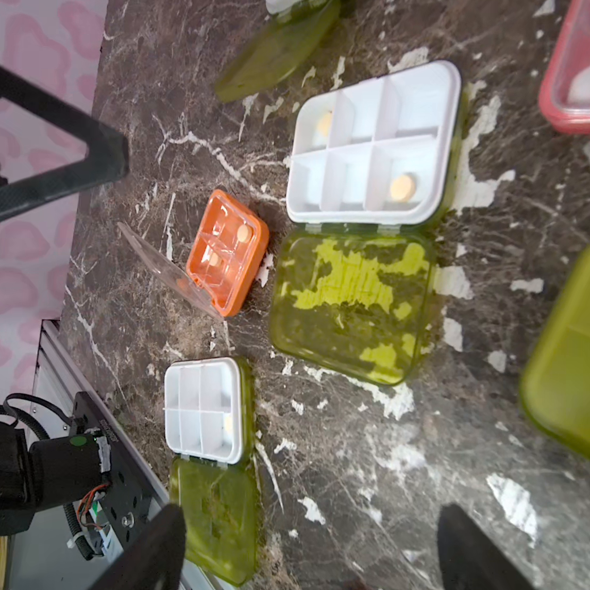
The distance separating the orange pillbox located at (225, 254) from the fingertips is 19.7 cm.
